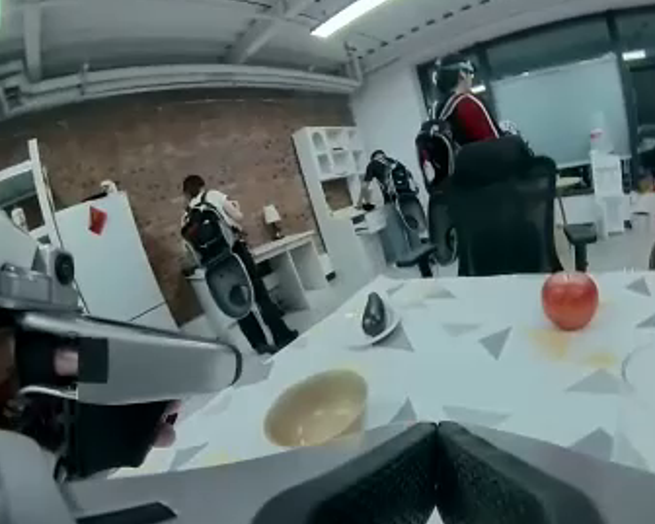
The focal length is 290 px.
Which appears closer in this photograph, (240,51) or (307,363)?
(307,363)

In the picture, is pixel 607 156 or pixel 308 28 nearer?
pixel 607 156

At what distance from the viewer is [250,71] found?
3023mm

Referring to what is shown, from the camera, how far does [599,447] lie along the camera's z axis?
0.467 ft

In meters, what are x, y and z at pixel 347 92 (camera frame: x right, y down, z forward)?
(0.176, -2.570, 4.285)

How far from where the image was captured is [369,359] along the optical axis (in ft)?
1.424

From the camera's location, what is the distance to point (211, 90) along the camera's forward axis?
124.63 inches

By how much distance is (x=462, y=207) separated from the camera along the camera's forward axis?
3.868 ft

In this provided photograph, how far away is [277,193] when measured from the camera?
3649mm

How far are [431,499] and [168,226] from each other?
3.240 m

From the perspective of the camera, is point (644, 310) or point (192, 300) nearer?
point (644, 310)

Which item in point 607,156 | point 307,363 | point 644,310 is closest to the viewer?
point 644,310

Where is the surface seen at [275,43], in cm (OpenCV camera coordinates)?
(-72.4, -237.9, 304.6)

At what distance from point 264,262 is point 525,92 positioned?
3.593 meters

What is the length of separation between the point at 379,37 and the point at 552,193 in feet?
11.905

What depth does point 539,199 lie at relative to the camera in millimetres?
953

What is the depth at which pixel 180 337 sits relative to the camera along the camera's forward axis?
141 mm

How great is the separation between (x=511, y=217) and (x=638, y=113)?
287.6 centimetres

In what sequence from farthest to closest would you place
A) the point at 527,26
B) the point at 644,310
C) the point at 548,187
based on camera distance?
the point at 527,26 > the point at 548,187 > the point at 644,310

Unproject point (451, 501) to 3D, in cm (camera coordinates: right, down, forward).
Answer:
(3.7, 8.5, 7.9)

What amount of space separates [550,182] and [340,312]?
0.987m

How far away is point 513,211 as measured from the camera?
3.370 feet

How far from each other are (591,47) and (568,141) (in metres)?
1.160
